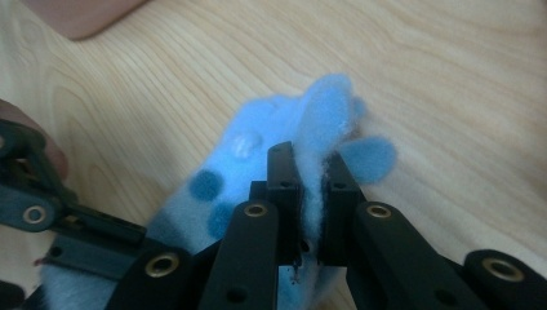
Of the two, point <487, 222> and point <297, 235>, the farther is point <487, 222>.
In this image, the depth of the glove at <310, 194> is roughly 8.0 centimeters.
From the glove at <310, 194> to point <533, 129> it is 11.1 centimeters.
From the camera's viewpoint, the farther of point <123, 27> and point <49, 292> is point <123, 27>.
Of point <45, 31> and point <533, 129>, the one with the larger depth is point <45, 31>.
